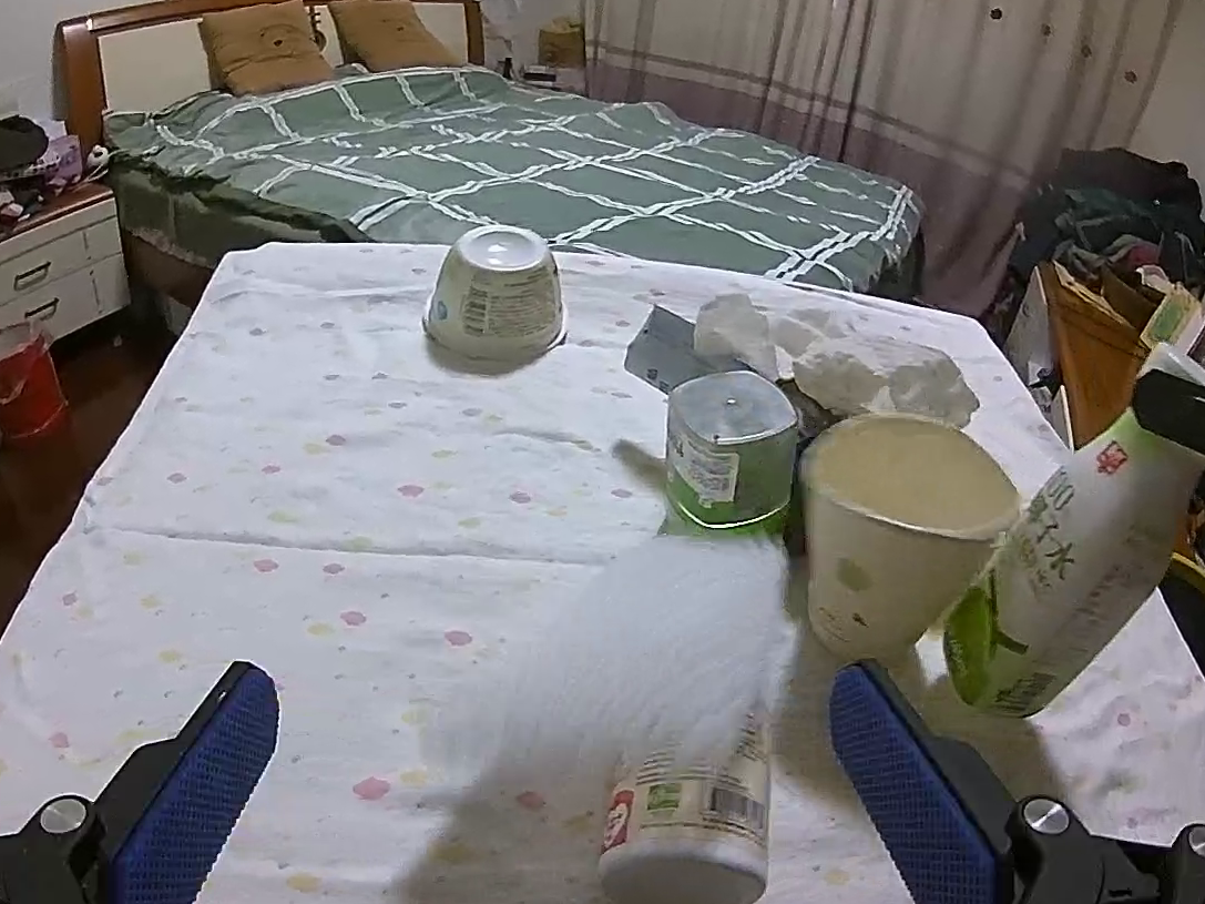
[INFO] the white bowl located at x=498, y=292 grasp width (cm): 7.9
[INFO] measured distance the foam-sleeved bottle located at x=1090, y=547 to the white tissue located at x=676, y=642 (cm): 16.1
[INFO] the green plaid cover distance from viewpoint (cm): 148.3
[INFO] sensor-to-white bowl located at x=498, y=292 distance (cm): 39.2
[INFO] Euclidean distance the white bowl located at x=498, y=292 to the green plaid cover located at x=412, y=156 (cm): 131.4
